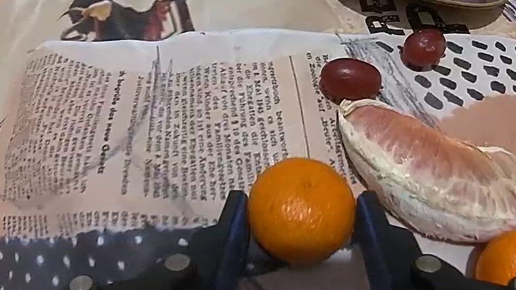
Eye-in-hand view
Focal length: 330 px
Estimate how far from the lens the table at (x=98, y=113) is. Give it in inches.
Around 5.2 in.
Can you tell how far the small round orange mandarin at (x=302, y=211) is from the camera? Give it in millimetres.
Close to 98 mm.
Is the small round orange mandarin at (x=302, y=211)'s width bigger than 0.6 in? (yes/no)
Yes.
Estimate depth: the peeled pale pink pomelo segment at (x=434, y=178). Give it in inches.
4.7 in, roughly.
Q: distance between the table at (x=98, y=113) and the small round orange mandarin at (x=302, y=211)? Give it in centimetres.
My estimate is 10.4 cm.
